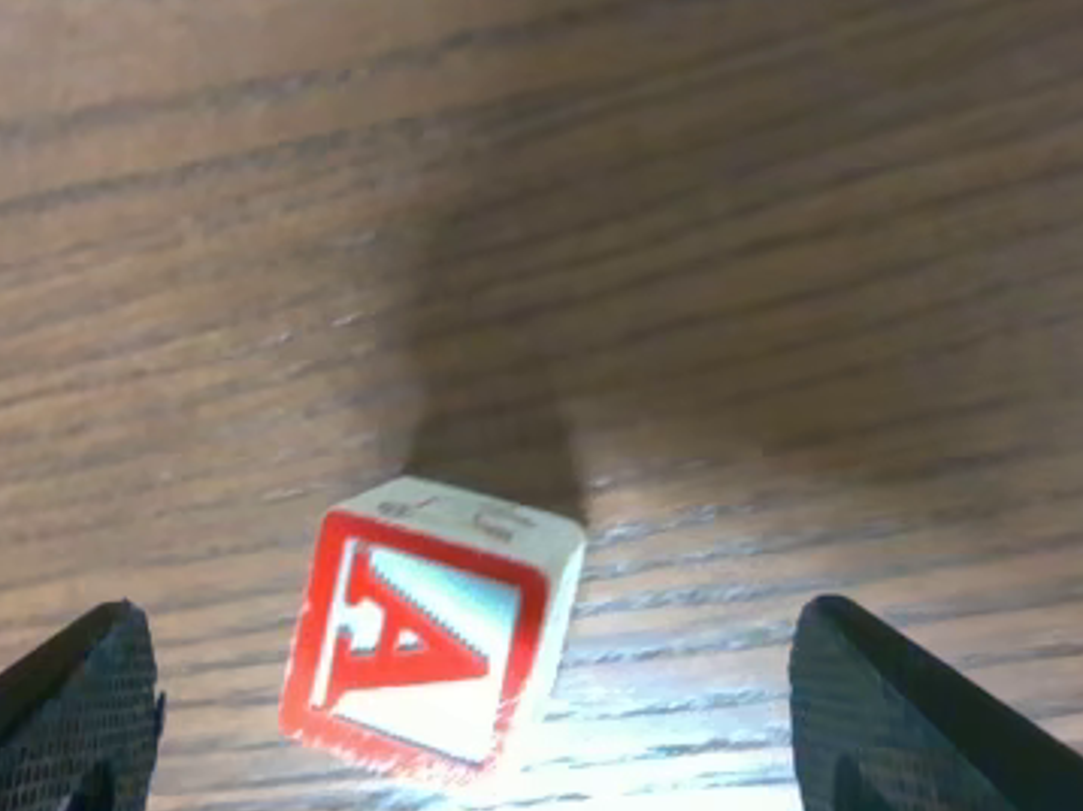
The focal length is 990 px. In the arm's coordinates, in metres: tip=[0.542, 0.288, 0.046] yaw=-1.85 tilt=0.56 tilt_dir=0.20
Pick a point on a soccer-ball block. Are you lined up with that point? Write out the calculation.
Soccer-ball block: pixel (434, 612)
Going straight down, the gripper lands at: (510, 628)
Gap right in the picture ≈ -0.009 m
Gap up in the picture ≈ 0.000 m
Picture right, in the arm's axes = (cos(yaw), sin(yaw)) = (cos(-1.85), sin(-1.85)) = (-0.276, -0.961)
Picture up, in the arm's axes = (-sin(yaw), cos(yaw)) = (0.961, -0.276)
Move = gap right * picture right + gap up * picture up = -0.009 * (-0.276, -0.961) + 0.000 * (0.961, -0.276) = (0.002, 0.009) m
Target = tip + move = (0.542, 0.288) + (0.002, 0.009) = (0.544, 0.297) m
Distance to move = sqrt(0.002^2 + 0.009^2) = 0.009 m
Lined up (within 0.02 m)? 0.009 < 0.02, so yes
